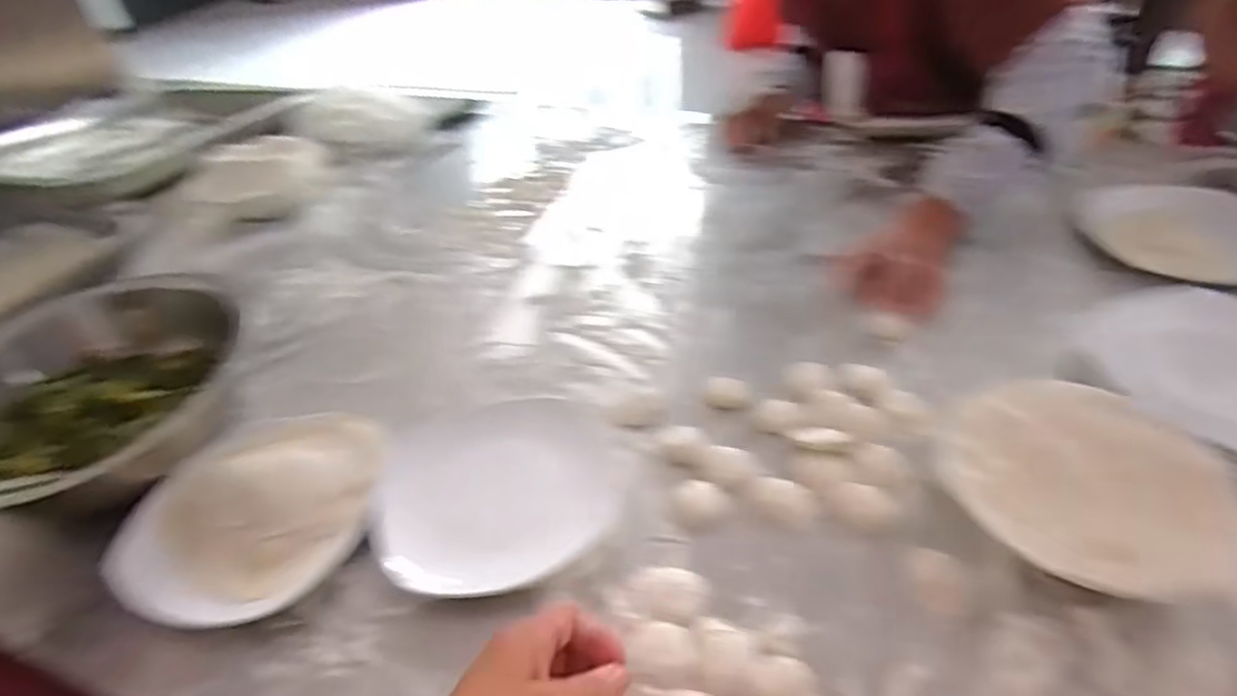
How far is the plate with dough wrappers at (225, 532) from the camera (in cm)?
53.0
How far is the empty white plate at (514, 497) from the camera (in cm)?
54.9
